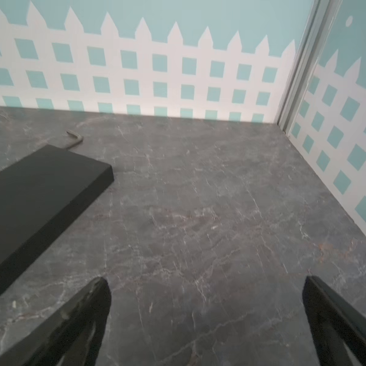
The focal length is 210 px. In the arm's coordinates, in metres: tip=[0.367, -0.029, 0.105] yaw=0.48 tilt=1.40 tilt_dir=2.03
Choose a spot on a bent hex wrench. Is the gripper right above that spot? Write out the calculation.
Bent hex wrench: pixel (81, 140)
Where the gripper would land: (189, 359)
Offset right in the picture ≈ -0.192 m
Offset up in the picture ≈ 0.257 m
Picture right, in the arm's axes = (cos(yaw), sin(yaw)) = (cos(0.48), sin(0.48)) = (0.887, 0.462)
Picture up, in the arm's axes = (-sin(yaw), cos(yaw)) = (-0.462, 0.887)
Move = offset right · picture right + offset up · picture up = -0.192 · (0.887, 0.462) + 0.257 · (-0.462, 0.887) = (-0.289, 0.139) m
New position = tip + move = (0.367, -0.029) + (-0.289, 0.139) = (0.078, 0.110) m
Length of the move = √((-0.289)² + 0.139²) = 0.321 m
Lined up (within 0.02 m)? 0.321 ≥ 0.02, so no
